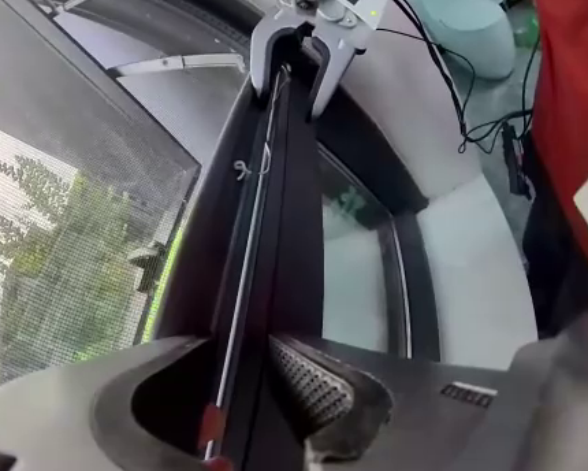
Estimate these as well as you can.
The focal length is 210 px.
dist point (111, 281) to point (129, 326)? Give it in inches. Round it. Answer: 4
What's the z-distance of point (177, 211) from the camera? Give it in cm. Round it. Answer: 46
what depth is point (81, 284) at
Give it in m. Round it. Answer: 0.25
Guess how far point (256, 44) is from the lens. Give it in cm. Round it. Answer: 18
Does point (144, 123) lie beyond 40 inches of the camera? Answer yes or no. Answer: No.
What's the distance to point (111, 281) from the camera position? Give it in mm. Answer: 301
